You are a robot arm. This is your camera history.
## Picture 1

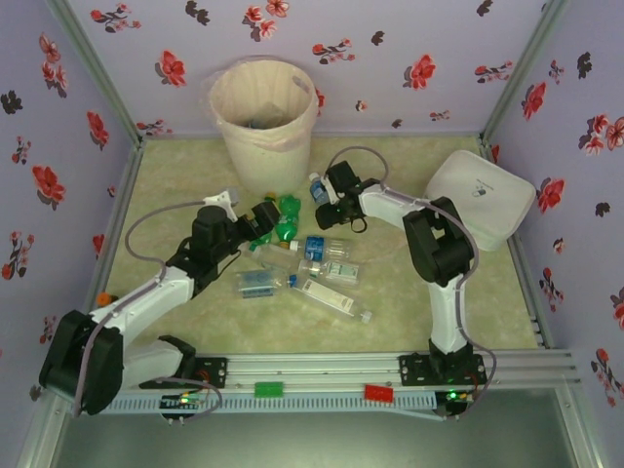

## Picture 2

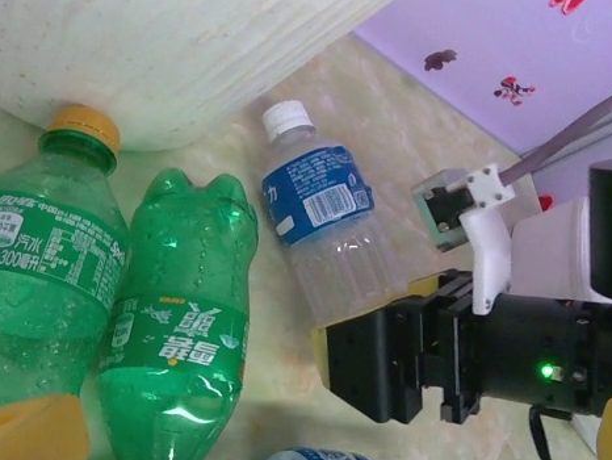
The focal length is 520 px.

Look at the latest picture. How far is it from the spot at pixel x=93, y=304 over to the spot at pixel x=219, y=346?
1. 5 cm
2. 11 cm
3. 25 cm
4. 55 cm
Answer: 1
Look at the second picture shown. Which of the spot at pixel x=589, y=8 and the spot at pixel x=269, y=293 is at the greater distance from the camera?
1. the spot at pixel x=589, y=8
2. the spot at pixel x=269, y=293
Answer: 1
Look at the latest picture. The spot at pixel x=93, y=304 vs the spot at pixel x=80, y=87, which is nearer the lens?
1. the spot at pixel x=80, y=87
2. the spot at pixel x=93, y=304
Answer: 2
